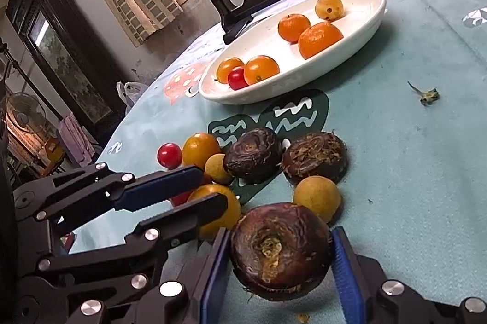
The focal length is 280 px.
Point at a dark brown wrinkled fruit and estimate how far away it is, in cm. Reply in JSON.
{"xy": [280, 244], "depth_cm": 10.4}
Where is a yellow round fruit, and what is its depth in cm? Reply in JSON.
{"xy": [319, 193], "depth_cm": 15.1}
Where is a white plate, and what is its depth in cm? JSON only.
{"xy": [365, 5], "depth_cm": 31.6}
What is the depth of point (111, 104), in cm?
149.3
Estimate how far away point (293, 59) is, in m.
0.323
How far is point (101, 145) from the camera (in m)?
1.822
